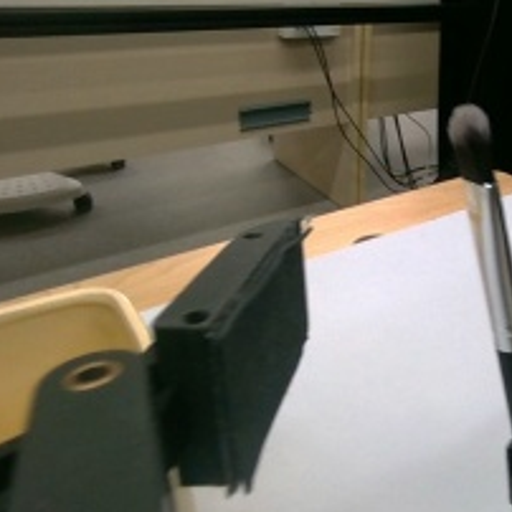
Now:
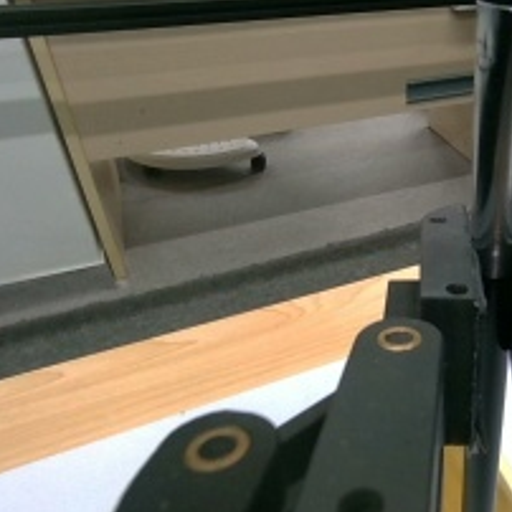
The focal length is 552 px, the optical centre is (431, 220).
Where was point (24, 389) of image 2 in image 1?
out of view
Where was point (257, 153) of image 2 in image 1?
[80, 193]
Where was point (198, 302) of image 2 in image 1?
hidden
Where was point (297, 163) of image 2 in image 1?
[130, 202]
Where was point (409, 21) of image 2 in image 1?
[235, 48]
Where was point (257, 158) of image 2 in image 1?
[81, 198]
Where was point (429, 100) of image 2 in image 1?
[264, 127]
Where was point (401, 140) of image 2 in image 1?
[247, 174]
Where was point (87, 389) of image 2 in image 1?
out of view
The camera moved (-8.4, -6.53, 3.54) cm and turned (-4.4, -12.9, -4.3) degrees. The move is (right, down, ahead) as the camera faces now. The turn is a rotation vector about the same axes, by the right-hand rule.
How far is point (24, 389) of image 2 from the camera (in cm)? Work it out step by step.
Match in image 1: out of view, so can't triangulate
Estimated depth ≈ 35.9 cm
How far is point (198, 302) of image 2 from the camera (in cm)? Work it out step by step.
Match in image 1: hidden, so can't triangulate
Estimated depth ≈ 131.1 cm
